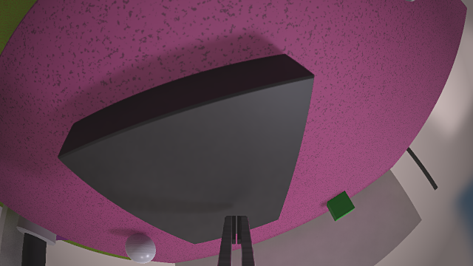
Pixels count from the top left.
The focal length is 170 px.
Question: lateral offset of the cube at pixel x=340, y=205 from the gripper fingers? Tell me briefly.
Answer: Roughly 239mm right for the cube at pixel x=340, y=205.

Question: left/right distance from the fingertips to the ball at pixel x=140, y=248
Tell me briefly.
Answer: That's 116mm left.

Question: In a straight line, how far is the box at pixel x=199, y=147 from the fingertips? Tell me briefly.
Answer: The gap is 75mm.

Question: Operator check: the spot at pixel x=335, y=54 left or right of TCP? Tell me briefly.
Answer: Right, that's it.

